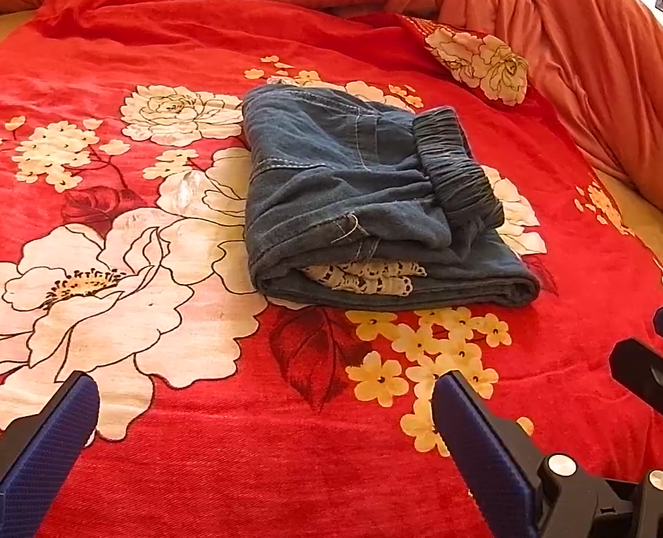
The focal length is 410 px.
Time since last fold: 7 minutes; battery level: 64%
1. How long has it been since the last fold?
It has been 7 minutes since the last fold.
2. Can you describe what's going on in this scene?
A folded blue denim garment with a gathered waistband and some lacy trim lies on a red fabric printed with large pale flowers and smaller yellow ones. Dark gripper fingers with blue inner pads reach in from the bottom of the view, and orange-red fabric is bunched up at the back.
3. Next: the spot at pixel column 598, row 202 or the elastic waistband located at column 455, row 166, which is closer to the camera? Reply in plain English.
Of the elastic waistband located at column 455, row 166 and the spot at pixel column 598, row 202, the one nearer the lens is the elastic waistband located at column 455, row 166.
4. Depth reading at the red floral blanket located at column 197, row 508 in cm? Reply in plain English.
In this image, the depth of the red floral blanket located at column 197, row 508 is roughly 11.9 centimetres.
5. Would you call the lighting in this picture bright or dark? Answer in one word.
Bright
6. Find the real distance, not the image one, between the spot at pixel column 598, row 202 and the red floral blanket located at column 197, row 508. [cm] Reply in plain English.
Measured point to point, the spot at pixel column 598, row 202 and the red floral blanket located at column 197, row 508 are 52.3 centimetres apart.
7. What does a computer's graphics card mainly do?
A graphics card mainly renders the images and video that are shown on the screen.
